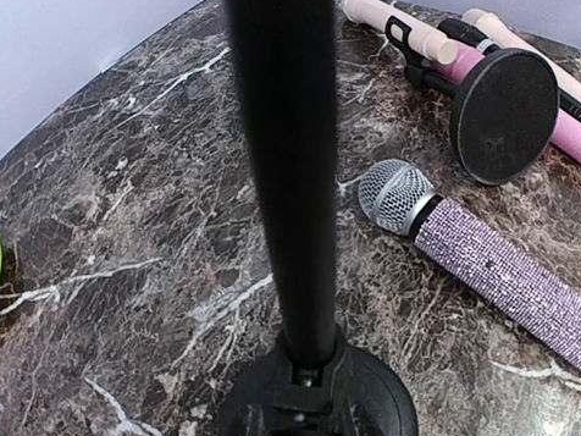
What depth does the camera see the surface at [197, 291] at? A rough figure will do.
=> 29cm
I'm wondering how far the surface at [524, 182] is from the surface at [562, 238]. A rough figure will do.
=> 6cm
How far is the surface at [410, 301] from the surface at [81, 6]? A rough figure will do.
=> 53cm
